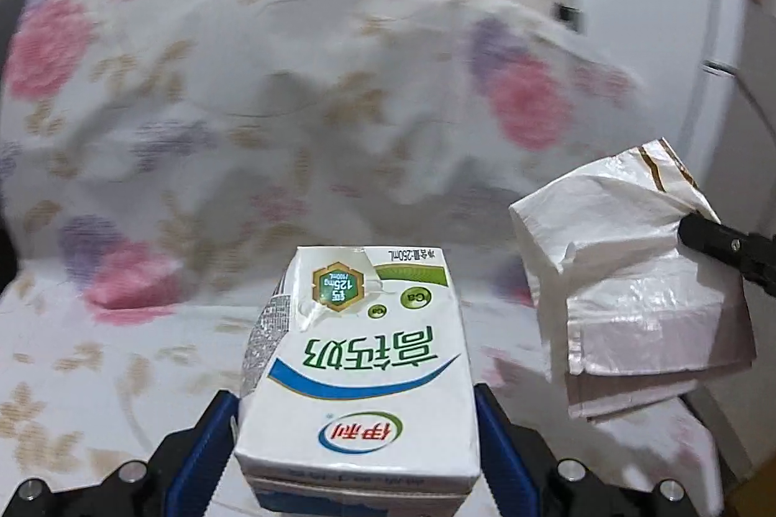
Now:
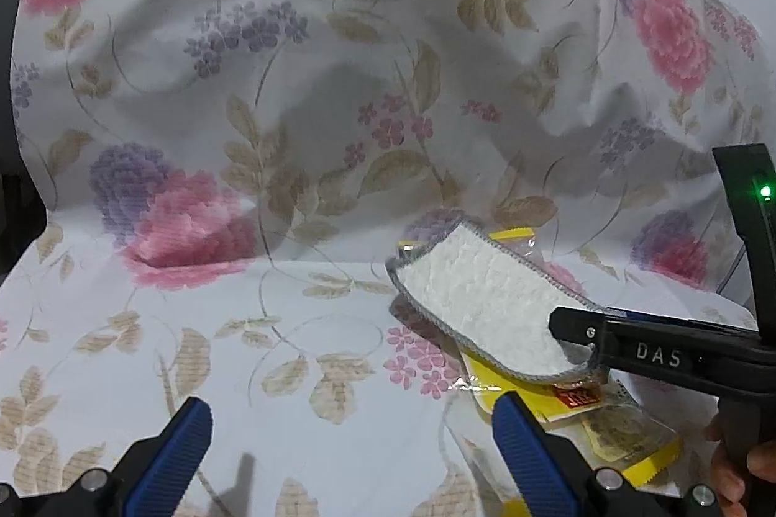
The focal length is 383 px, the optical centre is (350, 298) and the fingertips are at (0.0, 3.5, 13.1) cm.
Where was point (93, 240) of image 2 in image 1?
[59, 286]
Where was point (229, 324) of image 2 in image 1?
[163, 351]
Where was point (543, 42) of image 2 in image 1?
[396, 133]
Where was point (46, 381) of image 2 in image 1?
[33, 391]
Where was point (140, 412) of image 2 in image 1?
[108, 413]
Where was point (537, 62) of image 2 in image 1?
[389, 150]
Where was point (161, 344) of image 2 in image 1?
[118, 365]
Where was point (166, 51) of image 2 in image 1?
[117, 149]
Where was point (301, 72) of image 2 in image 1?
[211, 172]
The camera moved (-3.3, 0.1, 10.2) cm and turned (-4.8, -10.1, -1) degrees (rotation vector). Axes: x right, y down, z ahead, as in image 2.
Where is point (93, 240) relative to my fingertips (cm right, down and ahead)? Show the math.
In image 1: (59, 286)
Lens distortion: too large to triangulate
Depth by eye ≈ 26.3 cm
Right of the camera ≈ -21.3 cm
Down from the camera ≈ -4.8 cm
Offset = (right, down, depth) - fingertips = (-21.3, -4.8, 26.3) - (0.0, 3.5, 13.1) = (-21.3, -8.3, 13.2) cm
Is that point where the fingertips would close? no
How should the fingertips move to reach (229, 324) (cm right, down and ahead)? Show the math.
In image 1: (163, 351)
Lens distortion: too large to triangulate
Depth by eye ≈ 21.1 cm
Right of the camera ≈ -6.9 cm
Down from the camera ≈ 1.5 cm
Offset = (right, down, depth) - fingertips = (-6.9, 1.5, 21.1) - (0.0, 3.5, 13.1) = (-6.9, -2.0, 8.0) cm
Is that point where the fingertips would close? no
